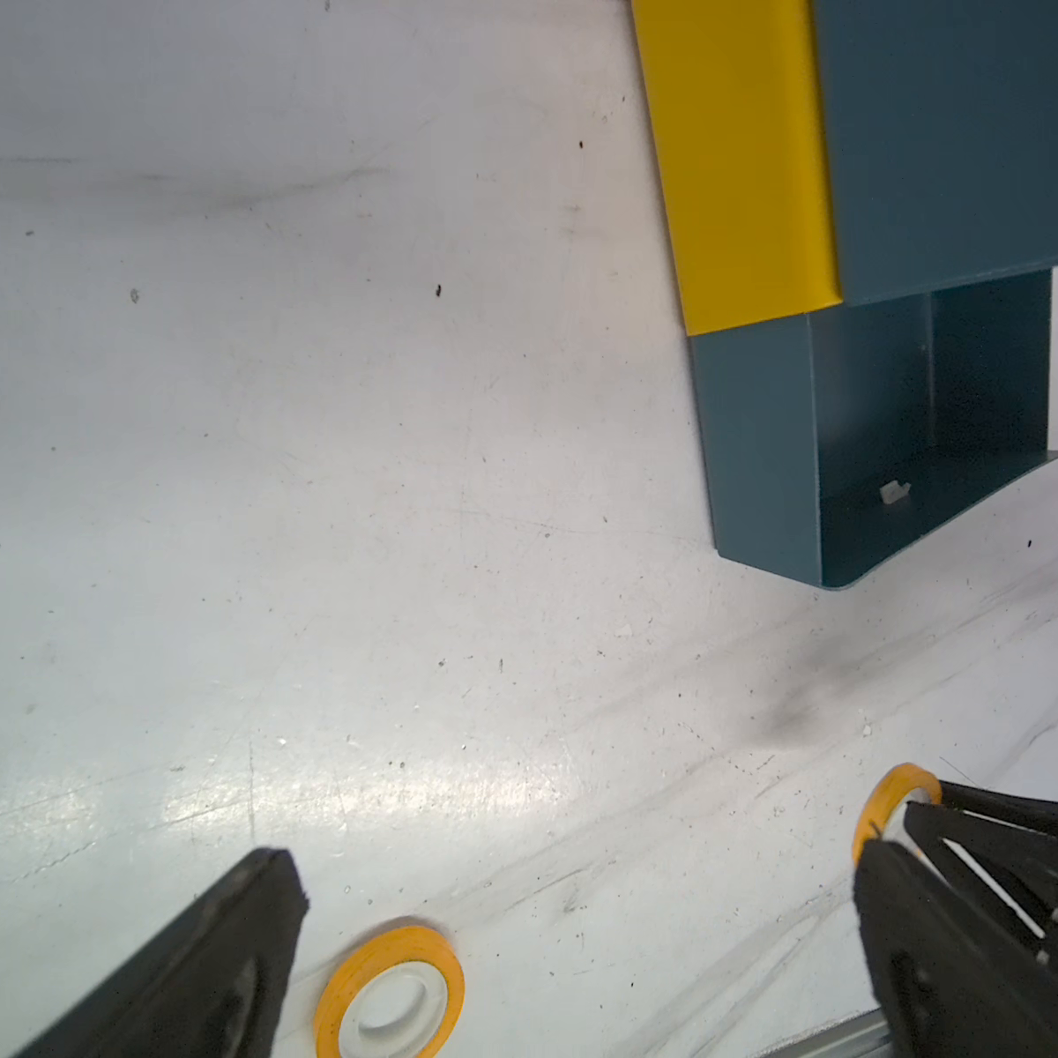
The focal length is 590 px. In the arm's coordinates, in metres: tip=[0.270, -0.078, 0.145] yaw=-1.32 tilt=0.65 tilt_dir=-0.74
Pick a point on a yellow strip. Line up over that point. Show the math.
Yellow strip: pixel (726, 56)
Going straight down, the gripper lands at: (351, 643)
Gap right in the image ≈ 0.115 m
Gap up in the image ≈ 0.181 m
Image right, in the arm's axes = (cos(yaw), sin(yaw)) = (cos(-1.32), sin(-1.32)) = (0.248, -0.969)
Image up, in the arm's axes = (-sin(yaw), cos(yaw)) = (0.969, 0.248)
Move = gap right · image right + gap up · image up = 0.115 · (0.248, -0.969) + 0.181 · (0.969, 0.248) = (0.204, -0.067) m
Target = tip + move = (0.270, -0.078) + (0.204, -0.067) = (0.474, -0.145) m
Distance to move = √(0.204² + (-0.067)²) = 0.215 m
Lined up to begin with (within 0.02 m)? 0.215 ≥ 0.02, so no
